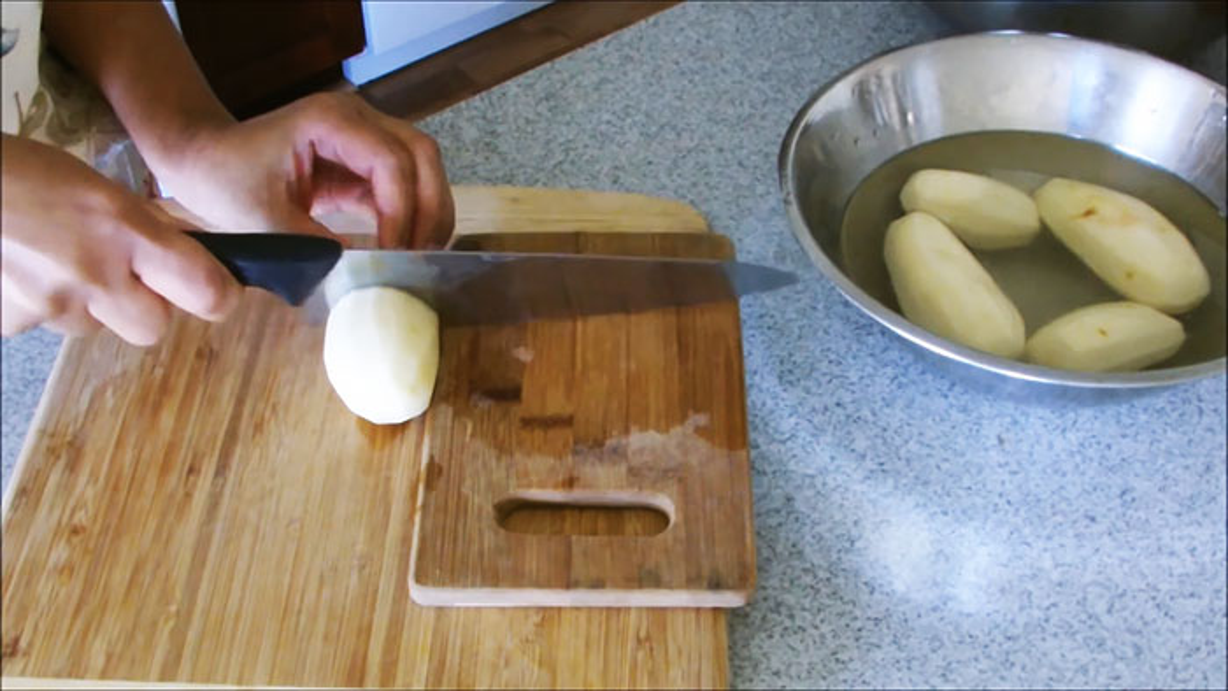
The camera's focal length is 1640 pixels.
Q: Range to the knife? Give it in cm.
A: Estimated at 86.2 cm.
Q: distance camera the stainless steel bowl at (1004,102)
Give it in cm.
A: 96.4 cm.
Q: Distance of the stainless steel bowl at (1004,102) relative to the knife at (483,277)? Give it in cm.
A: They're about 33.3 cm apart.
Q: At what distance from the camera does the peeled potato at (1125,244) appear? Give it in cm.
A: The peeled potato at (1125,244) sits about 86.8 cm away.
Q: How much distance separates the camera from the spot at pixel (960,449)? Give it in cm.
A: Looks like 88.3 cm.
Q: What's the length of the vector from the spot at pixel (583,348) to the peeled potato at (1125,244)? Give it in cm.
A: 29.3 cm
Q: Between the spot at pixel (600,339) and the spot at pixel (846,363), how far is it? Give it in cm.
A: roughly 14.3 cm
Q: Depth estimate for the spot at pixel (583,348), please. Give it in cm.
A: About 88.2 cm from the camera.
